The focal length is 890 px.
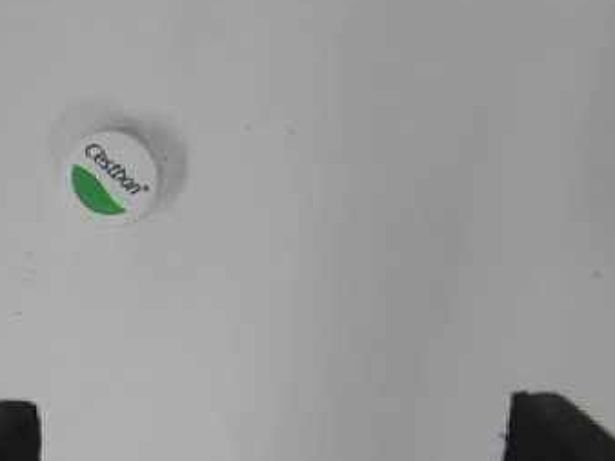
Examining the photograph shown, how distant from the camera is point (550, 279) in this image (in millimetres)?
312

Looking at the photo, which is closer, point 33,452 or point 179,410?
point 33,452

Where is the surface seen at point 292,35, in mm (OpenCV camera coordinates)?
(-5, -64, 300)

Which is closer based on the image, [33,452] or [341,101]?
[33,452]

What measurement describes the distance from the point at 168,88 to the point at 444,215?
103 millimetres

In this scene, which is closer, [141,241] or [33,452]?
[33,452]

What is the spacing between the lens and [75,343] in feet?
0.972

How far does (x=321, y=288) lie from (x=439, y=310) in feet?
0.138

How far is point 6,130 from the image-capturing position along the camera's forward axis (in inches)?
11.46

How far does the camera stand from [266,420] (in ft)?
0.998

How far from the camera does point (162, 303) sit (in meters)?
0.299

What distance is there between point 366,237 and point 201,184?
59 mm

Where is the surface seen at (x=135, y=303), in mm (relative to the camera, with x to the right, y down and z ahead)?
(-58, 24, 298)

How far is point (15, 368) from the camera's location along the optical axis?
294 millimetres

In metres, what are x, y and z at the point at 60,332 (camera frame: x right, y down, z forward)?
(-0.082, 0.034, 0.296)

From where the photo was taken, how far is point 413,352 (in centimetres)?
30.8

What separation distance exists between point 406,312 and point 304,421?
5.2 cm

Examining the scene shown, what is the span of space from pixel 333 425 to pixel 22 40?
0.538ft

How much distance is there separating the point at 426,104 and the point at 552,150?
0.152 ft

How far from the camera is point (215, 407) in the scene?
0.302 m

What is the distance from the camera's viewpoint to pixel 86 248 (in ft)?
0.969
